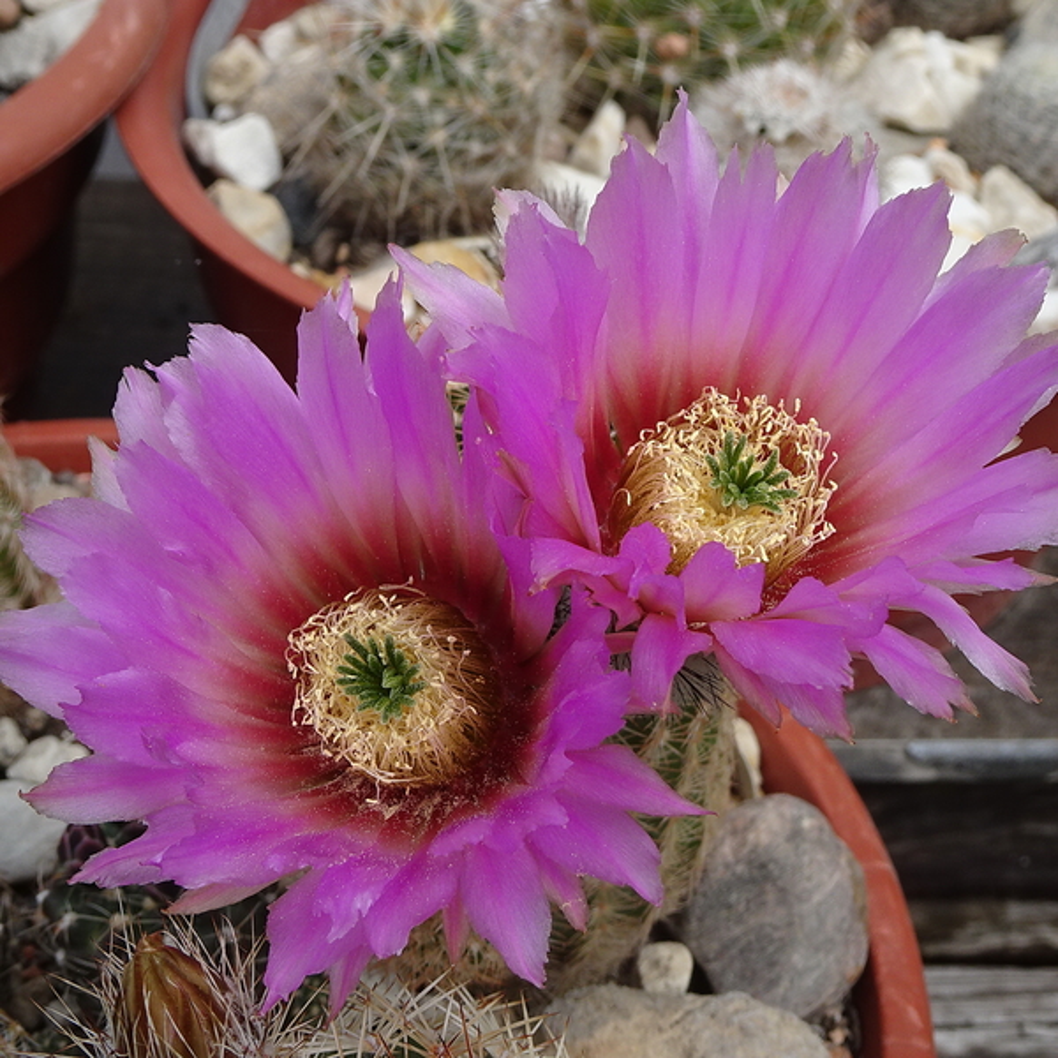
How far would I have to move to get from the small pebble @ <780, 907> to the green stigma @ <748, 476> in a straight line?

Close to 10.1 centimeters.

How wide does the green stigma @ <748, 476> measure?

I'd say 1.1 centimeters.

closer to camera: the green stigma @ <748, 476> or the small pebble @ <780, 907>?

That would be the green stigma.

